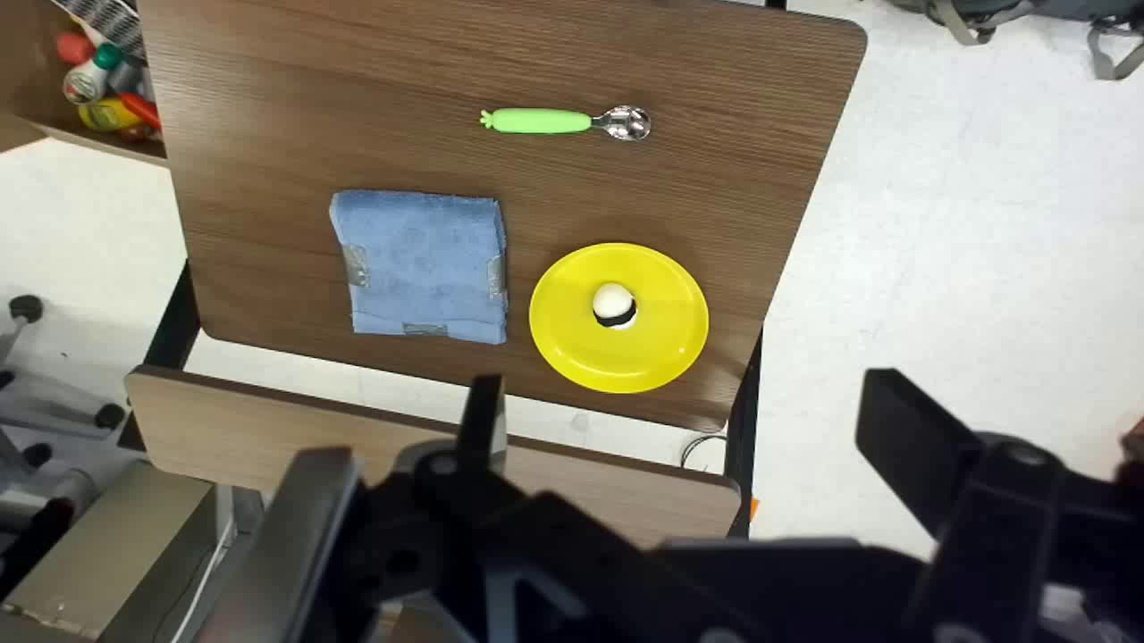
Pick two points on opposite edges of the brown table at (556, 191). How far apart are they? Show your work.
Physical size ≈ 61.2 cm
Endpoints: (166, 130), (797, 229)
Apparent size = sqrt((797 - 166)^2 + (229 - 130)^2) = 639 px
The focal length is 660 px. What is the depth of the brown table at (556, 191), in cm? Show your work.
Distance = focal length * physical size / apparent size = 660 * 61.2 / 639 = 63.2 cm
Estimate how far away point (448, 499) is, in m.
0.105
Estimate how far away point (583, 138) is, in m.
0.588
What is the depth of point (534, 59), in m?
0.563
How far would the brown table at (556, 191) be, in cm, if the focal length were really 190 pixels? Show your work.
Distance = focal length * physical size / apparent size = 190 * 61.2 / 639 = 18.2 cm
